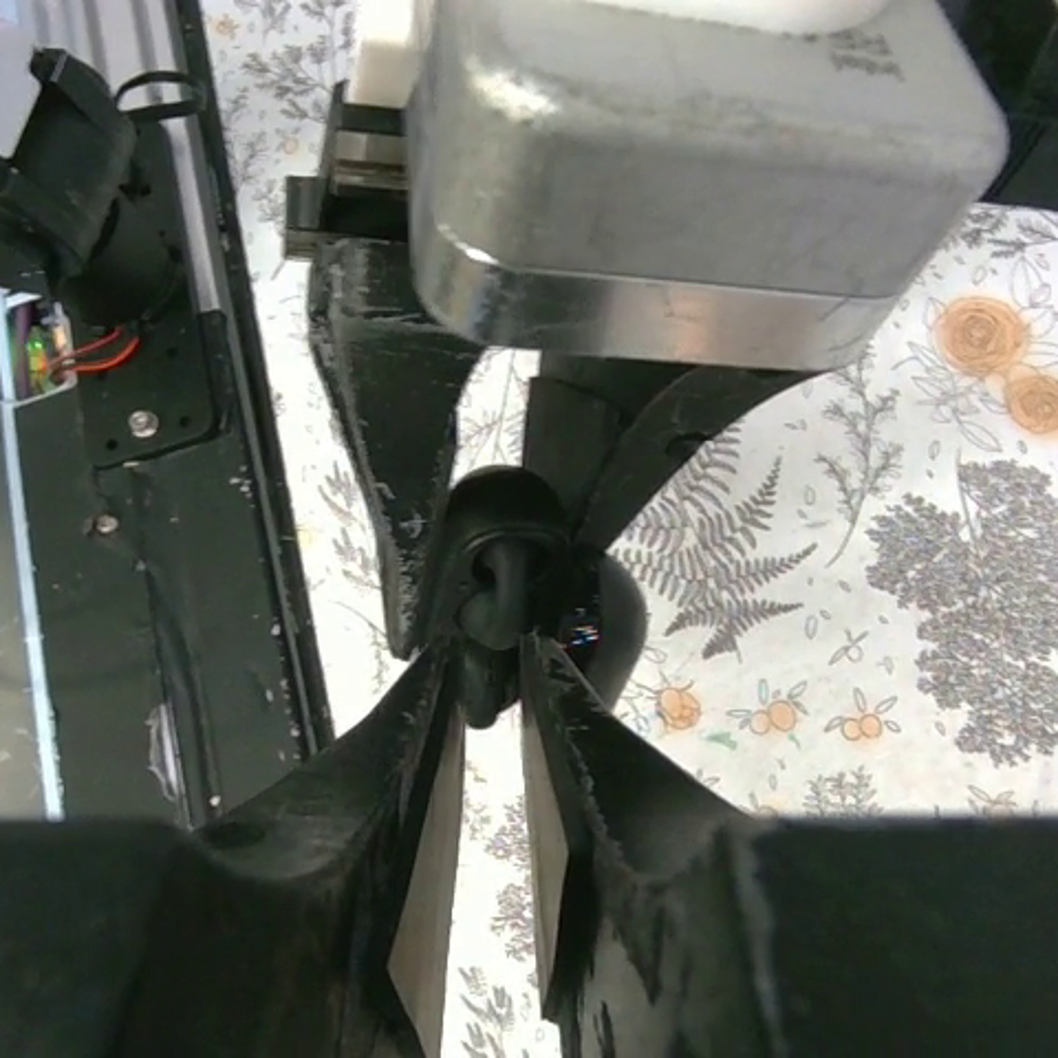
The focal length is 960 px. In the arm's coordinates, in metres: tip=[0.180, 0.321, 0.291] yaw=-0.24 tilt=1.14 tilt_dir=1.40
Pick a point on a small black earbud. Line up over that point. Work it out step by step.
Small black earbud: at (505, 585)
Where the gripper would land: (596, 746)
Offset right in the picture ≈ -0.001 m
Offset up in the picture ≈ 0.016 m
Picture right, in the arm's axes = (cos(yaw), sin(yaw)) = (cos(-0.24), sin(-0.24)) = (0.971, -0.238)
Picture up, in the arm's axes = (-sin(yaw), cos(yaw)) = (0.238, 0.971)
Move = offset right × picture right + offset up × picture up = -0.001 × (0.971, -0.238) + 0.016 × (0.238, 0.971) = (0.003, 0.016) m
Target = tip + move = (0.180, 0.321) + (0.003, 0.016) = (0.183, 0.337) m
Distance to move = √(0.003² + 0.016²) = 0.016 m
Already lined up (within 0.02 m)? 0.016 < 0.02, so yes
